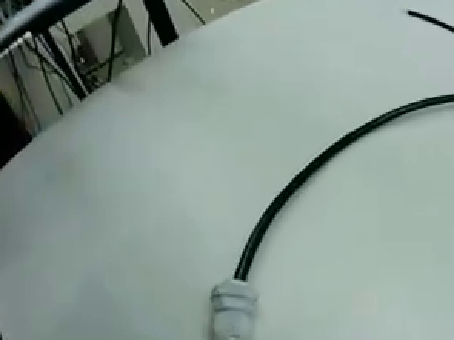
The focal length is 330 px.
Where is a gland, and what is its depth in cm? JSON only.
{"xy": [231, 314], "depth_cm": 14.3}
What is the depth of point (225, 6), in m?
2.751
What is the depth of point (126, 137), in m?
0.274
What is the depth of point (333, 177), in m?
0.197
